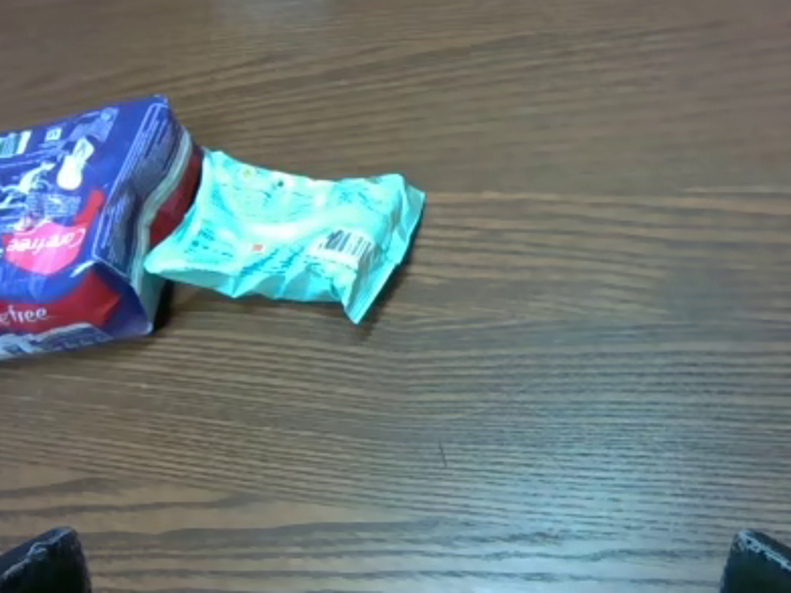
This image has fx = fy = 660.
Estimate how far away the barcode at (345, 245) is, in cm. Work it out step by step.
Real size ≈ 2.4 cm
Edge pixels: (321, 241), (371, 250)
Size in the image = √((371 − 321)² + (250 − 241)²) = 51 px
Distance = focal length × real size / size in the image = 660 × 2.4 / 51 = 31.1 cm
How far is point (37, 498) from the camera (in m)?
0.300
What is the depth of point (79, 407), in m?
0.321
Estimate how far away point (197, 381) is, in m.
0.312
